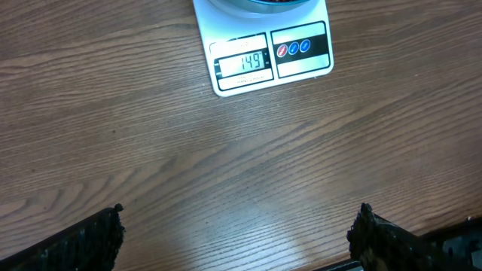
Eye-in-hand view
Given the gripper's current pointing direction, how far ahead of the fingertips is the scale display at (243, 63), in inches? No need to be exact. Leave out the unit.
9

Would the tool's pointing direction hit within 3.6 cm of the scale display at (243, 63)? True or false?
true

